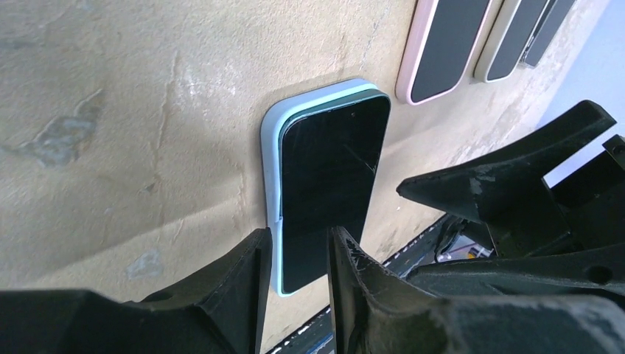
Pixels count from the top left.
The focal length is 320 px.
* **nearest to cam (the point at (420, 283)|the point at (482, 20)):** the point at (420, 283)
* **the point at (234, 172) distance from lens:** 15.1 centimeters
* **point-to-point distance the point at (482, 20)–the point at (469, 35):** 1.5 centimeters
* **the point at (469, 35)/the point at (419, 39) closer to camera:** the point at (419, 39)
